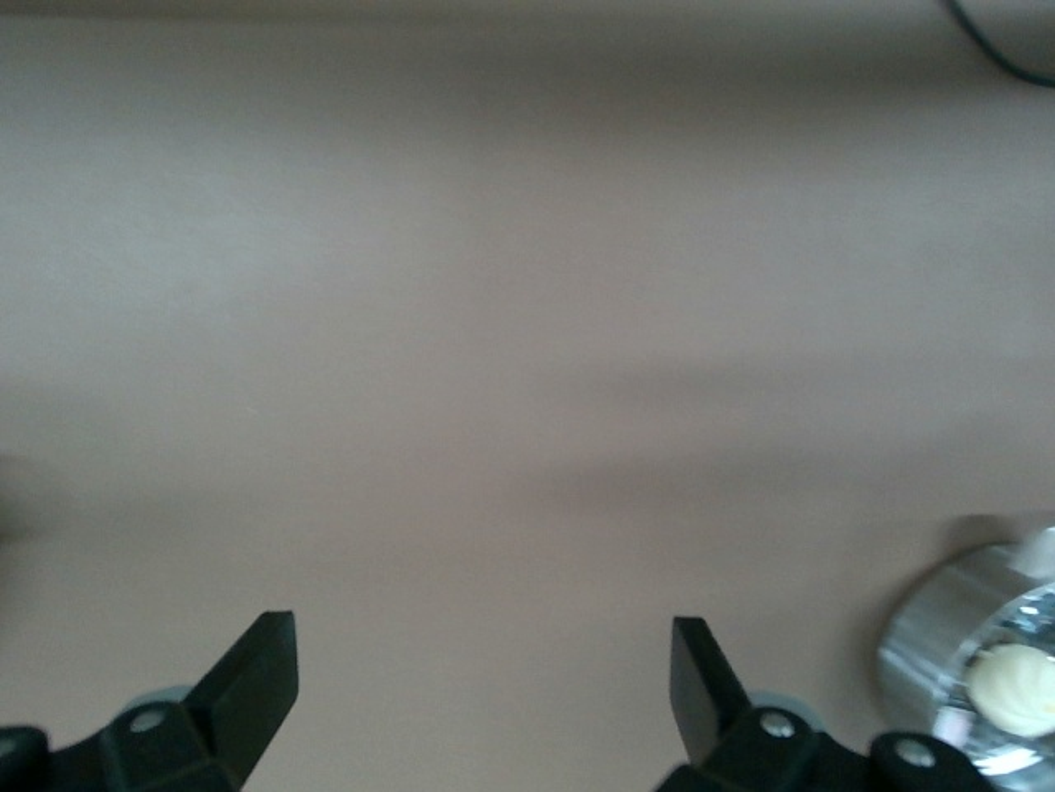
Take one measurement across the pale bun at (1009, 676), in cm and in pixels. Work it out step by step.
Actual span: about 7.7 cm
Endpoints: (1009, 644), (1009, 733)
Span in pixels = 733 - 644 = 89 px
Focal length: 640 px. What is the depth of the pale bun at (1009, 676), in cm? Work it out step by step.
Distance from the camera = focal length * actual span / span in pixels = 640 * 7.7 / 89 = 55.4 cm
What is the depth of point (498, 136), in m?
0.489
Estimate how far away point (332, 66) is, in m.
0.471
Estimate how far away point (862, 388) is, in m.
0.545
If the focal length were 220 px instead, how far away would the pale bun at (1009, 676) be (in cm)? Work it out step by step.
Distance from the camera = focal length * actual span / span in pixels = 220 * 7.7 / 89 = 19.0 cm
